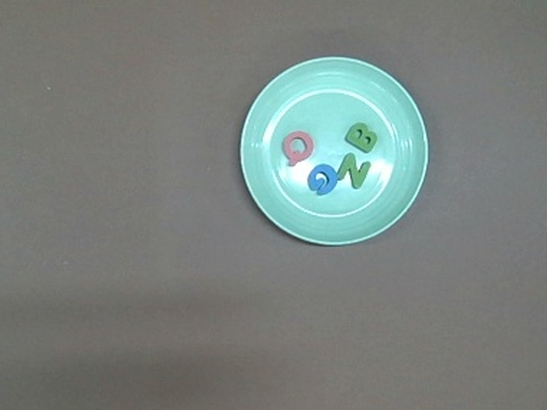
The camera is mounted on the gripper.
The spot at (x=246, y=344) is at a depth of 60.0 cm.
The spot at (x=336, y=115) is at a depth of 60.8 cm.
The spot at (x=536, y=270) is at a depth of 61.1 cm.
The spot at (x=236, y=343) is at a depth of 60.0 cm.
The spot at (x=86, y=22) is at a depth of 61.4 cm.
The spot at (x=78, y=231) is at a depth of 60.3 cm.
